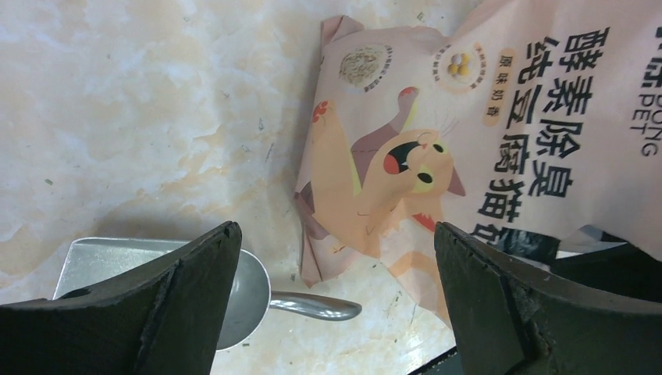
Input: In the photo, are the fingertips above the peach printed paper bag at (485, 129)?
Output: No.
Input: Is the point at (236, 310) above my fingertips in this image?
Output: No.
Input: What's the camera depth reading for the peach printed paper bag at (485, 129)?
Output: Looks like 8.4 inches.
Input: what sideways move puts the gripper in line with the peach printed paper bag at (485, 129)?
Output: 3.7 inches to the right, more or less.
